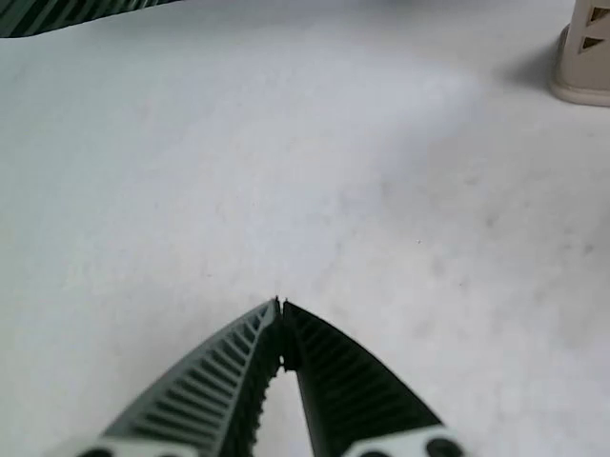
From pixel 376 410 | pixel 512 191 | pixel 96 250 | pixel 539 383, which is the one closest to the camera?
pixel 376 410

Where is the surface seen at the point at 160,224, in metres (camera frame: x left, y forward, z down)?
(0.090, 0.268, -0.003)

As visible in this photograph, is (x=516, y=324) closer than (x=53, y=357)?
Yes

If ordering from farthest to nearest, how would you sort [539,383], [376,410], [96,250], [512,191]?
[96,250], [512,191], [539,383], [376,410]

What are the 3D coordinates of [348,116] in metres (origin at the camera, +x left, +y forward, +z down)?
(-0.027, 0.276, -0.072)

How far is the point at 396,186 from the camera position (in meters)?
0.24

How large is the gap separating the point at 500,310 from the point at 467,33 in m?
0.20

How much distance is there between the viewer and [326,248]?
0.23 m

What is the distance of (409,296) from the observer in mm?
202

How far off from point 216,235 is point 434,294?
0.413ft

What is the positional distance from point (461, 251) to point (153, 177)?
0.667 ft

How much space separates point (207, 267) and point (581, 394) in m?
0.18

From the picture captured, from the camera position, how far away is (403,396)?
9.0 cm

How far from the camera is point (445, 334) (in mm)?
188

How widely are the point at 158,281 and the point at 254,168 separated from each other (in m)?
0.09

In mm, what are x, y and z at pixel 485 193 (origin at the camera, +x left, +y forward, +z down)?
(-92, 221, -18)

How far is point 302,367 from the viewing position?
106mm

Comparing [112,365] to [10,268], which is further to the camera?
[10,268]

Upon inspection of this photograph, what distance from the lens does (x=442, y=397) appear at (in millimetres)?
175

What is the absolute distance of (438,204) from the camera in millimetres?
224

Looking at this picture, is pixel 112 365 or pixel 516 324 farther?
pixel 112 365

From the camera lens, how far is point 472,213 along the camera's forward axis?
21.6 centimetres

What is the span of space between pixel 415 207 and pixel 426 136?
5.0 centimetres
